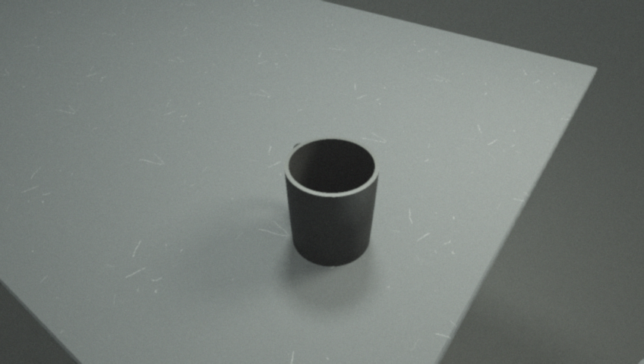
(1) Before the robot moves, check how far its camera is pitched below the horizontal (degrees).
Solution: 41
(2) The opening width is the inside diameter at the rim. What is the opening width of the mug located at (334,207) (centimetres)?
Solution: 7.9
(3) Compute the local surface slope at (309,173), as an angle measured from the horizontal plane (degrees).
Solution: 89
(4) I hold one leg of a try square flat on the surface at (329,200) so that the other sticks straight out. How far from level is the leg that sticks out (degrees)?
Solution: 1
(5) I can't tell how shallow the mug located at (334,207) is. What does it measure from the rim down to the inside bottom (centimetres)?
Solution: 9.5
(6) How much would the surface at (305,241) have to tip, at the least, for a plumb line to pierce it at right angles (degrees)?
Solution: 88
